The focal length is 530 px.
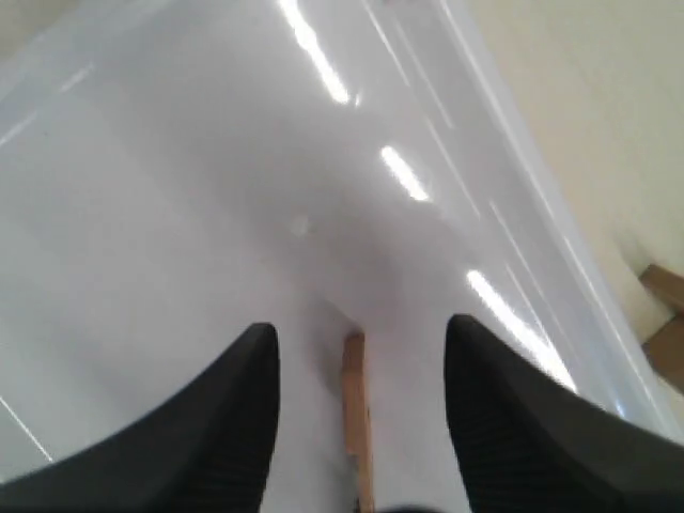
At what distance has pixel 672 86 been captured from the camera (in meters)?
0.146

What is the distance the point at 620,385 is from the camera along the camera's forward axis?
16.4 cm

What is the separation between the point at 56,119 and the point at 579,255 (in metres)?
0.154

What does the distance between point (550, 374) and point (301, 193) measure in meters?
0.095

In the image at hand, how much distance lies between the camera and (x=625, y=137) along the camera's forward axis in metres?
0.150

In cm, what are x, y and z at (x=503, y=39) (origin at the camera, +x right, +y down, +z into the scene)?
(4.4, -5.3, 14.4)

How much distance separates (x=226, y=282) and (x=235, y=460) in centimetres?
8.2

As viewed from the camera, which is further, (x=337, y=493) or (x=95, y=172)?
(x=337, y=493)

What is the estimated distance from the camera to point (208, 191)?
15.2cm

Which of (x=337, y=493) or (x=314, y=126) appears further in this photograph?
(x=337, y=493)

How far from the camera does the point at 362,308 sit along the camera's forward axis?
16.1 centimetres

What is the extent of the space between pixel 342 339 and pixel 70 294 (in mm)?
83

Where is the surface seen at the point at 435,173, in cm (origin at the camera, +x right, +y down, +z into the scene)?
(2.7, -1.8, 15.1)

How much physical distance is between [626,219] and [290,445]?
0.410 ft

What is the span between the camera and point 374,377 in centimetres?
16.7

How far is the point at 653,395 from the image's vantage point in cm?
16.2

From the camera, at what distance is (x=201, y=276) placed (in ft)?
0.519

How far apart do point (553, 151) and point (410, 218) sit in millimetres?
44

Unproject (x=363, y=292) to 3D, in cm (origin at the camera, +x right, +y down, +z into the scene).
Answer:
(0.7, 1.7, 16.0)

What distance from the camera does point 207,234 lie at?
155 mm
